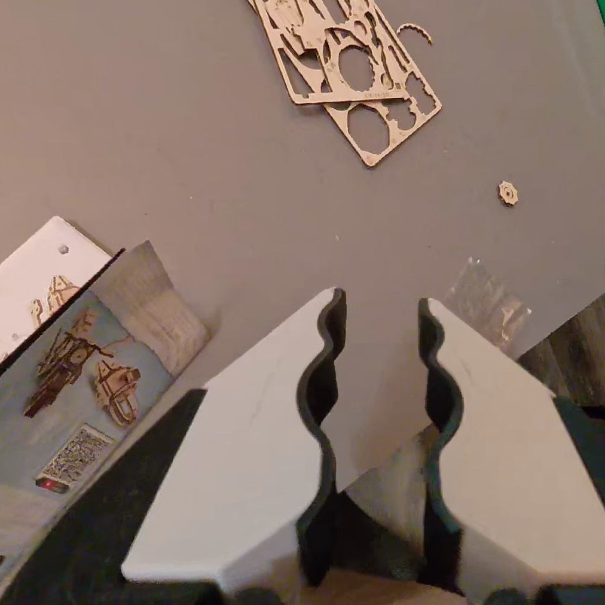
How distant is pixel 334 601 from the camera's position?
40.5cm

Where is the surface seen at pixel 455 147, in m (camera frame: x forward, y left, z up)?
(0.363, -0.119, 0.116)

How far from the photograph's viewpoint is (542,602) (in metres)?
0.055

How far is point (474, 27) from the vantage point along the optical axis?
1.276 ft

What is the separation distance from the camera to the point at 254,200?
29.7 cm

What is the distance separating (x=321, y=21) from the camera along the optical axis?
32.3 centimetres

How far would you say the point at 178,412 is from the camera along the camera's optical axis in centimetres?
9.4

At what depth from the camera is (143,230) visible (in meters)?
0.272

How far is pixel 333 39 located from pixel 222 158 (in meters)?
0.117

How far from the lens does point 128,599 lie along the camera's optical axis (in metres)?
0.062

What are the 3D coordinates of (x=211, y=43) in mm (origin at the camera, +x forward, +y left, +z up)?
(303, 47, 144)

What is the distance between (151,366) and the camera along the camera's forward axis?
0.797 ft

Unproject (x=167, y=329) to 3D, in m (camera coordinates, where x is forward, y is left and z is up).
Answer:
(0.242, 0.061, -0.015)

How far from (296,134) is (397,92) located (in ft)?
0.275
